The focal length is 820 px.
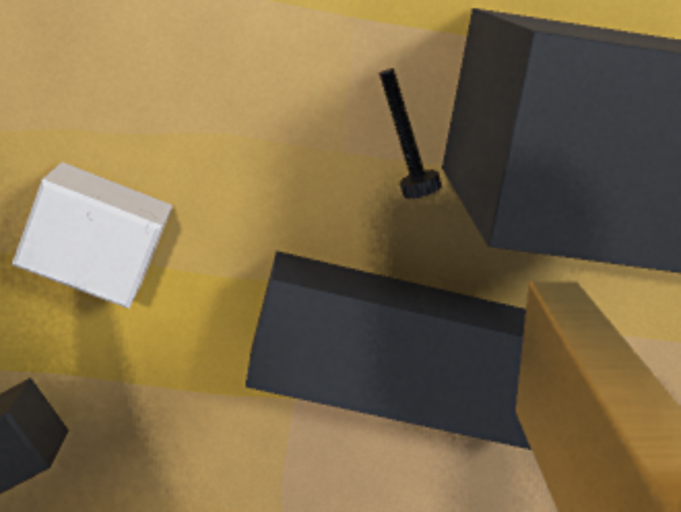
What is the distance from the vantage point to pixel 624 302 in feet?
0.693

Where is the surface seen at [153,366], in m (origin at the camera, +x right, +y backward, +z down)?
(-0.048, -0.213, 0.027)

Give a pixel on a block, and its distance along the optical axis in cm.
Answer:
(91, 234), 18.2 cm

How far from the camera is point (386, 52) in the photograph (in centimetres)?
18.6

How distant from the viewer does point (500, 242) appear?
0.480ft

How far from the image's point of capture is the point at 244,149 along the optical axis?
193 mm

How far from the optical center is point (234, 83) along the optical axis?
0.187 metres

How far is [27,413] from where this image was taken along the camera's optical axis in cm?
20.4

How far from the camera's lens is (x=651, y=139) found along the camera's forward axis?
0.460 ft

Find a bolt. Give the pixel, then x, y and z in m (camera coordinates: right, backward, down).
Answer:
[411,153], at (0.017, -0.188, -0.024)

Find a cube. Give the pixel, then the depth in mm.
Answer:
(9, 438), 199 mm

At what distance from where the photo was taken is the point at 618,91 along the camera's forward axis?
13.7 centimetres
